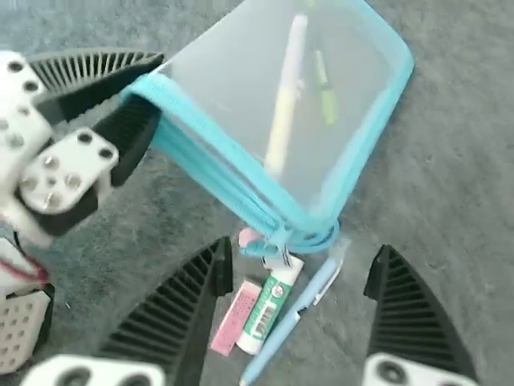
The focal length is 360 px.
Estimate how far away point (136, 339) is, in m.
0.09
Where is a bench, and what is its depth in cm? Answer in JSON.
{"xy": [450, 161], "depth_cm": 31.3}
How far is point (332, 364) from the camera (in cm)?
29.8
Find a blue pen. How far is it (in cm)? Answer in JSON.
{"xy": [299, 309], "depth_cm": 29.3}
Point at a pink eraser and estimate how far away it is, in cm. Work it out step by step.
Position in the image: (230, 318)
Opposite edges: (218, 352), (253, 282)
Size in pixels = √((253 − 218)² + (352 − 282)²) = 78 px
Physical size ≈ 5.9 cm
Distance = focal length × physical size ÷ size in pixels = 360 × 5.9 ÷ 78 = 27.2 cm
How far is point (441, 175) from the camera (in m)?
0.31
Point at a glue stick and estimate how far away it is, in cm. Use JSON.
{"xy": [269, 309], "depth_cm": 27.9}
